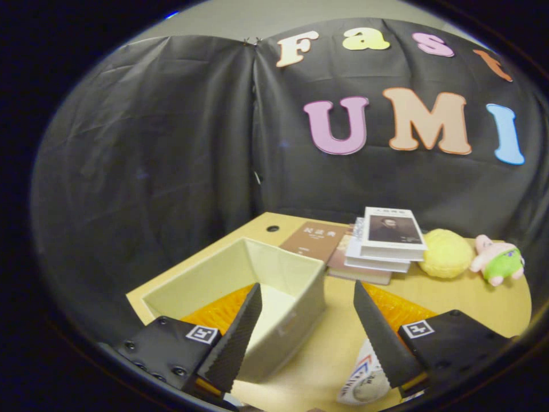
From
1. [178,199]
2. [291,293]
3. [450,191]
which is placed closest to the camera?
[291,293]

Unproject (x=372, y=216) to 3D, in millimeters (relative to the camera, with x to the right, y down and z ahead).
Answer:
(295, 36, 516)

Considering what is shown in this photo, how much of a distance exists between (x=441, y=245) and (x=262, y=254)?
44.1cm

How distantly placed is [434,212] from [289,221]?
65.5 centimetres

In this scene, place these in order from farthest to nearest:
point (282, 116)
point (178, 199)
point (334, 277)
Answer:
point (282, 116) > point (178, 199) > point (334, 277)

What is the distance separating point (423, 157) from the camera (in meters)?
0.555

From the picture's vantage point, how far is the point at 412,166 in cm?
59.9

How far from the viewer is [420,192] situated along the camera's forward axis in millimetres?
609

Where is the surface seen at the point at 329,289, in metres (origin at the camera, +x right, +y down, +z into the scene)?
(0.124, 0.231, 0.394)

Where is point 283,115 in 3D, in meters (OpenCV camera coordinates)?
(0.029, -0.545, 0.887)

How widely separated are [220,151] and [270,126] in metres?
0.318

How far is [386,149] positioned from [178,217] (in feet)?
3.148

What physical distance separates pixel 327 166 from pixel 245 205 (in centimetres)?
50.1

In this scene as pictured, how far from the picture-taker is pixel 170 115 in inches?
25.13

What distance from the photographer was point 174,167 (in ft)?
2.382

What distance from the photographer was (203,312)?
9.3cm

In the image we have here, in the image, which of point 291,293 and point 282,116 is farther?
point 282,116

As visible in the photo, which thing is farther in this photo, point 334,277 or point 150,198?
point 150,198

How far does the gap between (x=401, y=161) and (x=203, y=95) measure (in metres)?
0.981

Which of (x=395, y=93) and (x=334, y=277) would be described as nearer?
(x=334, y=277)

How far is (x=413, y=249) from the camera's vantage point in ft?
1.057

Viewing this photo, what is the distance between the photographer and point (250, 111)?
93.8cm

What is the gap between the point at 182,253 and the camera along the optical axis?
2.606ft
